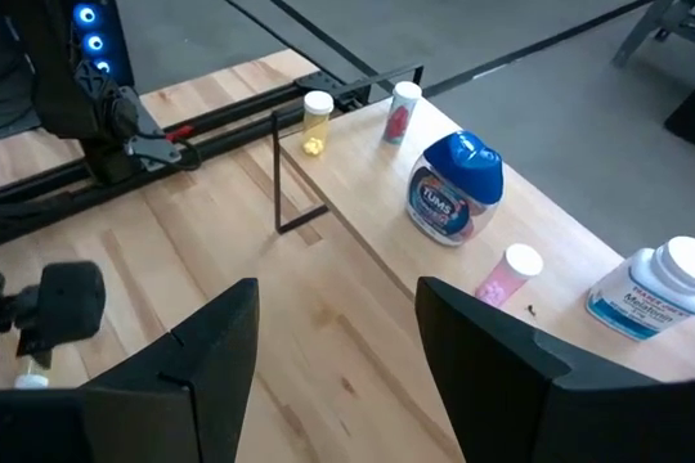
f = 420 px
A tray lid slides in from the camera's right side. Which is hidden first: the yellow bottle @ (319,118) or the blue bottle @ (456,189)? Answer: the blue bottle
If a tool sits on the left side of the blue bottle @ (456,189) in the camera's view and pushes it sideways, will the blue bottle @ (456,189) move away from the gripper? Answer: yes
